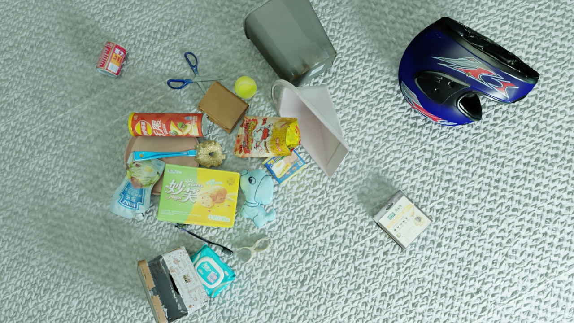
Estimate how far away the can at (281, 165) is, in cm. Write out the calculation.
Edge pixels: (271, 174), (297, 153)
True size: about 9.7 cm
Size in the image = sqrt((297 - 271)^2 + (174 - 153)^2) = 33 px
Focal length: about 410 px
Distance = focal length * true size / size in the image = 410 * 9.7 / 33 = 120.5 cm
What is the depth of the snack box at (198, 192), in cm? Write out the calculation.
Edge pixels: (161, 191), (237, 201)
True size: about 21.5 cm
Size in the image = sqrt((237 - 161)^2 + (201 - 191)^2) = 77 px
Distance = focal length * true size / size in the image = 410 * 21.5 / 77 = 114.5 cm
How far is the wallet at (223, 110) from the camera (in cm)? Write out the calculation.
Edge pixels: (204, 94), (239, 119)
True size: about 12.9 cm
Size in the image = sqrt((239 - 204)^2 + (119 - 94)^2) = 43 px
Distance = focal length * true size / size in the image = 410 * 12.9 / 43 = 123.0 cm
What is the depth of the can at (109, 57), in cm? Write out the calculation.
Edge pixels: (117, 44), (105, 75)
True size: about 10.2 cm
Size in the image = sqrt((117 - 105)^2 + (75 - 44)^2) = 33 px
Distance = focal length * true size / size in the image = 410 * 10.2 / 33 = 126.7 cm
